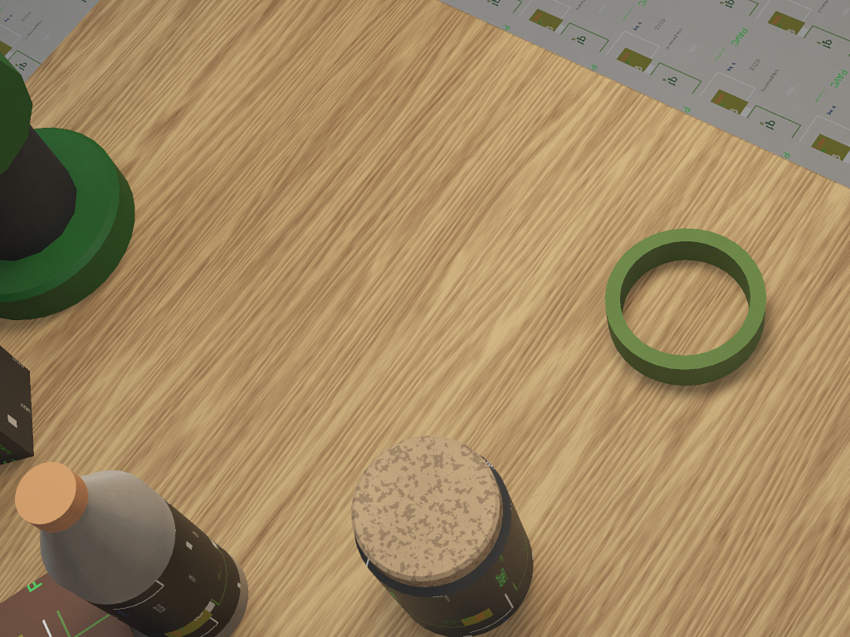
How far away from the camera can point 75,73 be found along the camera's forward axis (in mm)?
973

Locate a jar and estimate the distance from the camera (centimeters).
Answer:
(442,536), 63.4 centimeters

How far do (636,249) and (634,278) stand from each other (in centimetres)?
2.1

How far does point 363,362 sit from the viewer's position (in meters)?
0.817

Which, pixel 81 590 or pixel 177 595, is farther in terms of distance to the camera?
pixel 177 595

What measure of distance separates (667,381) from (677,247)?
3.33 inches

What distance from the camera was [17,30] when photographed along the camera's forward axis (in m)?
2.101

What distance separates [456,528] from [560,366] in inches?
7.28

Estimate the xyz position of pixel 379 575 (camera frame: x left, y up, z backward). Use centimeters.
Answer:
(2.3, -12.9, -65.0)

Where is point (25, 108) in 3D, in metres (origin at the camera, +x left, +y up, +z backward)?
(0.232, 0.122, -0.750)

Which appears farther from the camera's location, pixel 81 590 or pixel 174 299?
pixel 174 299

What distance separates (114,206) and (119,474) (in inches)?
10.75

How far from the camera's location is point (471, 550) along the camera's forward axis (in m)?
0.628

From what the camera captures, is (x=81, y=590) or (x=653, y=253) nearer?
(x=81, y=590)

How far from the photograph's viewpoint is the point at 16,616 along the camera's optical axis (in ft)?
2.455

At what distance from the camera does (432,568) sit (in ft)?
2.059

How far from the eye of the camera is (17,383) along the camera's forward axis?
2.750ft

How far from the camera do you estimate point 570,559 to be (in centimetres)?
73.6
